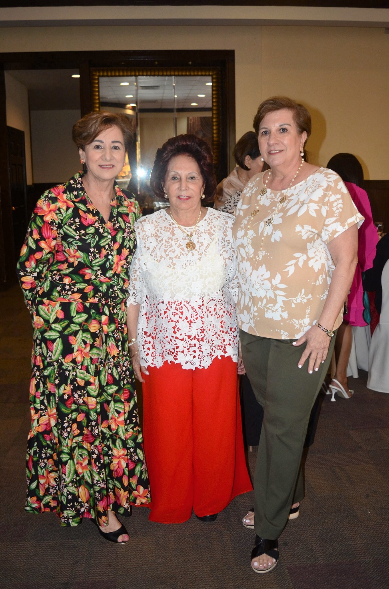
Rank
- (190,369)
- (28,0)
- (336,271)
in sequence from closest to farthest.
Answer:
(336,271) → (190,369) → (28,0)

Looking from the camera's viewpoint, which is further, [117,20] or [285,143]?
[117,20]

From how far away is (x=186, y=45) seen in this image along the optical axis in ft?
20.8

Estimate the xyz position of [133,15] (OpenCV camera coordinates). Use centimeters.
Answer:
(-72, -330, 586)

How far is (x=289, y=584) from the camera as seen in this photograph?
1845 millimetres

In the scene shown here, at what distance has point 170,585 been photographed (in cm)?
184

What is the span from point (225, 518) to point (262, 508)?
0.39m

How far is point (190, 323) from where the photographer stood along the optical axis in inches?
79.1

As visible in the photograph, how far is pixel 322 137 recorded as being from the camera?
262 inches

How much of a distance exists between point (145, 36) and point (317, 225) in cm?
562

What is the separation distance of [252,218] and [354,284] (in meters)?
1.65

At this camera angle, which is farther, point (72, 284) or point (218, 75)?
point (218, 75)

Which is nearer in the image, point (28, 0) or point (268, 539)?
point (268, 539)

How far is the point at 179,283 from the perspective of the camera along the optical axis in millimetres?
1980

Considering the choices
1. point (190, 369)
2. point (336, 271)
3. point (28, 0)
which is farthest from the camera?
point (28, 0)

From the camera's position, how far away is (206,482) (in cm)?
219

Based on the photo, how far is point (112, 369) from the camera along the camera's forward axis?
2.04 metres

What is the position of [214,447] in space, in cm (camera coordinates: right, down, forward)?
(9, 67, 214)

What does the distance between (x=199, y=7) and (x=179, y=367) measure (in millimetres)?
5313

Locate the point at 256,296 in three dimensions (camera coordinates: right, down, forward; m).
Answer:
(0.23, 0.01, 1.85)

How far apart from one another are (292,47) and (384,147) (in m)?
1.82

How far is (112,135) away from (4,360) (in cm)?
314

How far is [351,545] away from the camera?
204 cm
